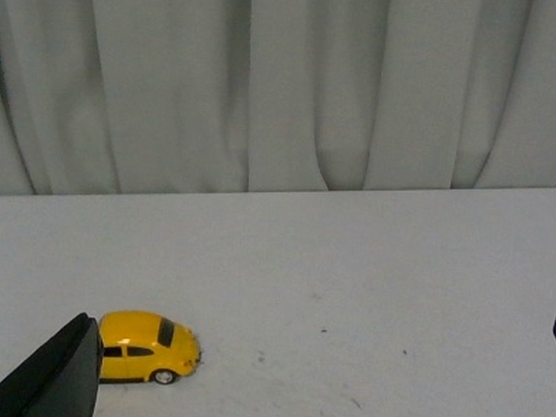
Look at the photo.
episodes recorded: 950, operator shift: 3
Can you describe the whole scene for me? A small toy car sits on a pale, mostly empty surface with a few dark specks and marks on it. Grey curtains hang in folds behind the surface. A dark gripper finger reaches in at the lower left, partly in front of the car.
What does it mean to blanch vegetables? Boil briefly, then cool in ice water
In a straight line, how far is the yellow beetle toy at pixel (147, 349) from the fingertips? I need it in cm. Just the number. 28.8
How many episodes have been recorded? 950 episodes
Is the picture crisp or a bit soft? The picture is a bit soft, with fine details slightly blurred.
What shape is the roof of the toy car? The roof is a smooth, rounded dome.
